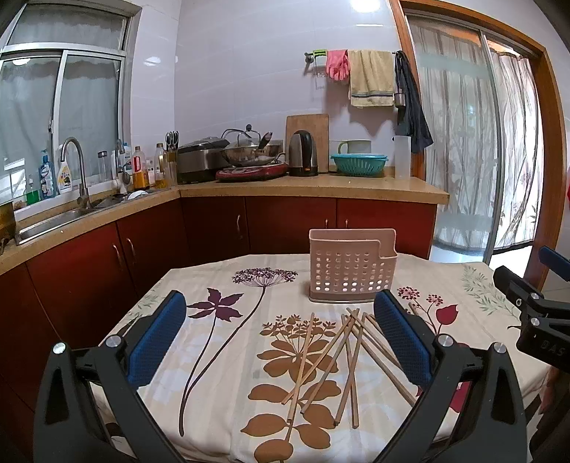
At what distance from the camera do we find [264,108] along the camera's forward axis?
1.28m

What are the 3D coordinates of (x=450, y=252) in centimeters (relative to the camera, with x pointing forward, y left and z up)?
(139.3, -126.3, -16.4)

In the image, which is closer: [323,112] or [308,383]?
[308,383]

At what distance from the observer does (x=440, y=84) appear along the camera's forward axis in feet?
3.43

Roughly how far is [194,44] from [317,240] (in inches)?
74.73

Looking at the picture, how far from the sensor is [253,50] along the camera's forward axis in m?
1.16

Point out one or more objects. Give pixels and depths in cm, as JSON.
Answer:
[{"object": "worktop", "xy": [222, 360], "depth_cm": 32.0}]

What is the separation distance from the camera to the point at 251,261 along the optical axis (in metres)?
0.70

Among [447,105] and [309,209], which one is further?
[447,105]

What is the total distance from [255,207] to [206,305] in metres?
0.50

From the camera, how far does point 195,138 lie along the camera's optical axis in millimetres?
1503

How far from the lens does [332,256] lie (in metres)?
0.43

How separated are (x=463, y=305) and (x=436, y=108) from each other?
4.618ft

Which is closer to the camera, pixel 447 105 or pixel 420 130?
pixel 420 130

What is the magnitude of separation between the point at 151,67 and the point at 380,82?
159.2 cm

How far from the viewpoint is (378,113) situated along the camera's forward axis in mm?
1092

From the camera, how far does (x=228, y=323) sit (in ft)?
1.35

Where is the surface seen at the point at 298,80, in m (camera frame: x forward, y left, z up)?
(1.165, -0.085, 0.918)
